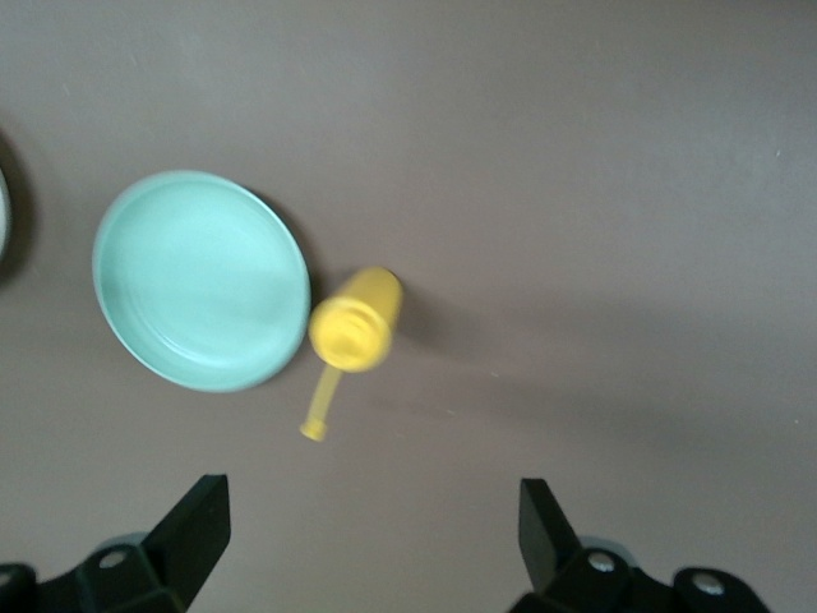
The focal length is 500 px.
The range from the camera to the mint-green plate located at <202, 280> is 46 cm.
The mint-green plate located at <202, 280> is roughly 20 cm across.
